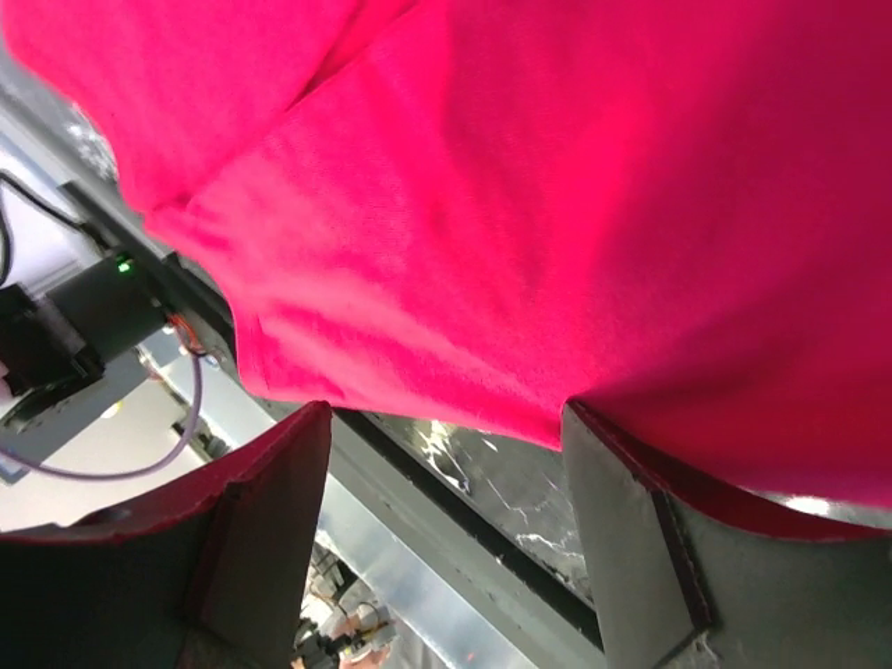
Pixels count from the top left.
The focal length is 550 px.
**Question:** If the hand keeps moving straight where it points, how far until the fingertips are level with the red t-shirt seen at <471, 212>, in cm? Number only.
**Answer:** 2.2

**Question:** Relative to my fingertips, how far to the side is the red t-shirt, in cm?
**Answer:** right by 0.7

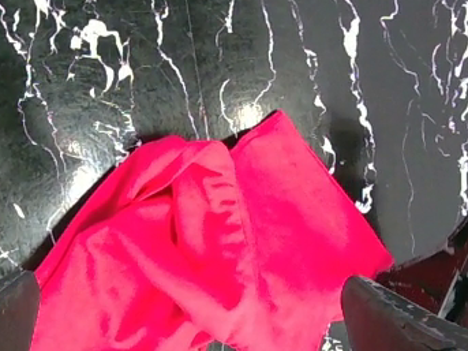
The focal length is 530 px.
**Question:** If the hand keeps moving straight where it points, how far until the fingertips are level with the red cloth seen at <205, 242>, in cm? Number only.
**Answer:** 12.7

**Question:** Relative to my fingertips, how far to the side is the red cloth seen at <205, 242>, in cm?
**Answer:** right by 0.6

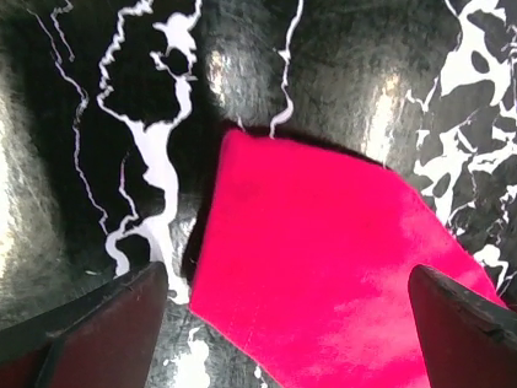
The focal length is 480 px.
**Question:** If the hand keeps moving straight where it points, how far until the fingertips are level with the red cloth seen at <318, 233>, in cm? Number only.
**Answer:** 1.1

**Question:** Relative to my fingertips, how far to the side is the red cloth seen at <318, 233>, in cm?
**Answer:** right by 1.0

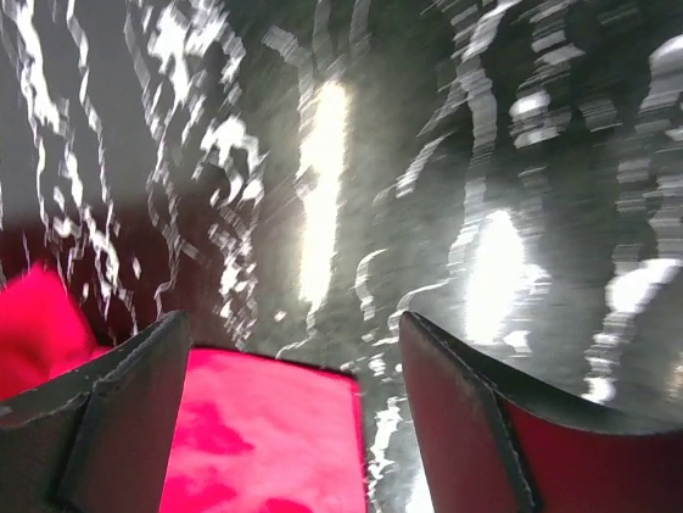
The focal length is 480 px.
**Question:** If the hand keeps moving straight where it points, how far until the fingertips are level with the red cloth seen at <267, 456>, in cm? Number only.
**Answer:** 2.4

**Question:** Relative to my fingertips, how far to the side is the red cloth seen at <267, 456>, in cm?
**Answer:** left by 1.9

